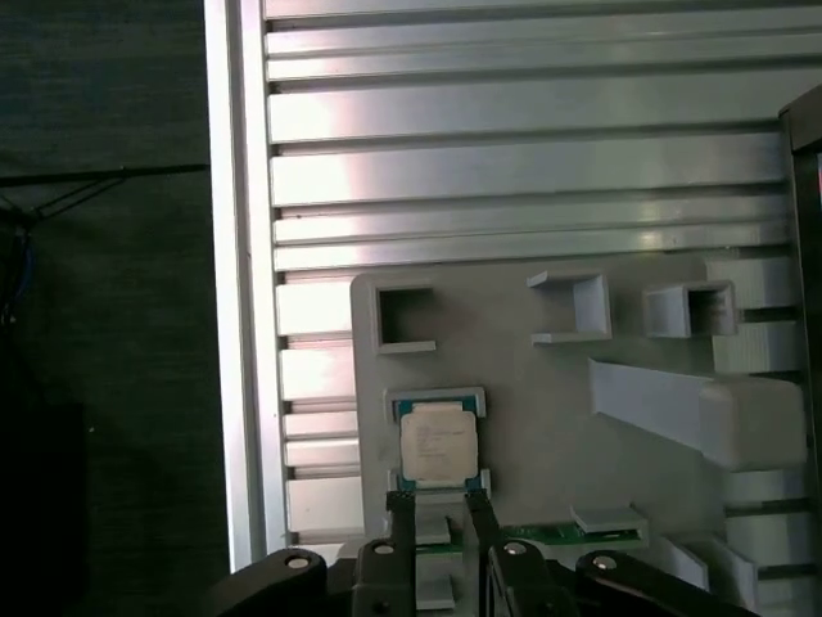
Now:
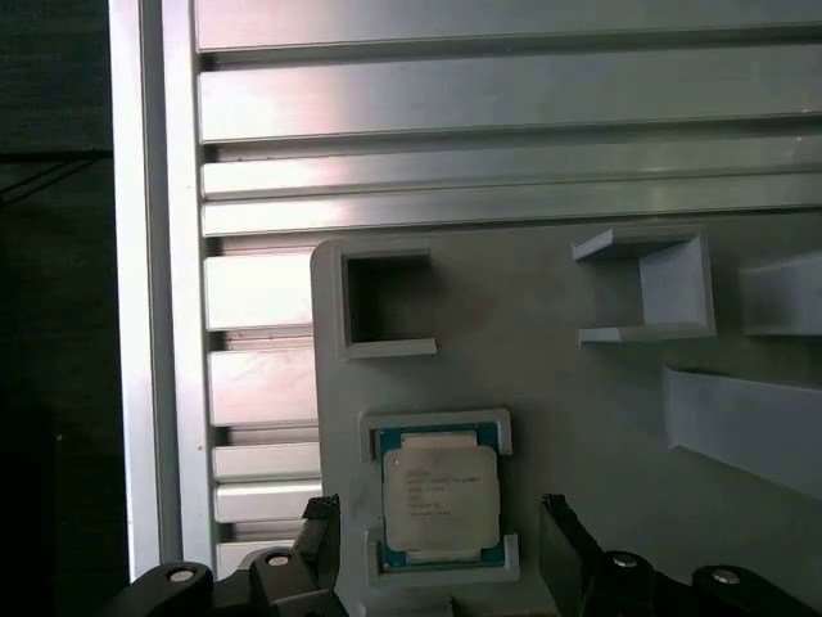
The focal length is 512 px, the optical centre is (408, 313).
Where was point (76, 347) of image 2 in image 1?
[105, 347]
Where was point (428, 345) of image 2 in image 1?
[430, 344]
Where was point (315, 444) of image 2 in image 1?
[353, 412]
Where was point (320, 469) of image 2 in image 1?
[357, 430]
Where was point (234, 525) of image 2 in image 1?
[298, 468]
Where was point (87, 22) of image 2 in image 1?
[114, 49]
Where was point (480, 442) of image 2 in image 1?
[465, 409]
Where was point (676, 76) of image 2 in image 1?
[600, 158]
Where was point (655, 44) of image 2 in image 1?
[587, 135]
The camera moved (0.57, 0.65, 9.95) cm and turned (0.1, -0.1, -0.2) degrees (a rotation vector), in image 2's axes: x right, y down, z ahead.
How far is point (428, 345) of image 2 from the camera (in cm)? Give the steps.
In image 1: (430, 344)
Lens distortion: small
Without the rotation = (430, 344) rotated by (-0.1, 0.1, 0.2) degrees = (431, 345)
Parallax in x = 431 − 428 = 3 px, too small to triangulate
Estimated depth ≈ 16.8 cm
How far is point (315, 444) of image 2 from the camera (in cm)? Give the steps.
In image 1: (353, 412)
Lens distortion: small
Without the rotation = (353, 412) rotated by (-0.1, 0.1, 0.2) degrees = (354, 413)
Parallax in x = 354 − 315 = 39 px
Pixels from centre = 354 − 408 = -54 px
Depth = (focal length × move right − pixels from centre × move ahead) ÷ parallax = (512 × 0.57 − (-54) × 9.95) ÷ 39 = (291.84 − (-537.3)) ÷ 39 = 829.14 ÷ 39 = 21.3 cm
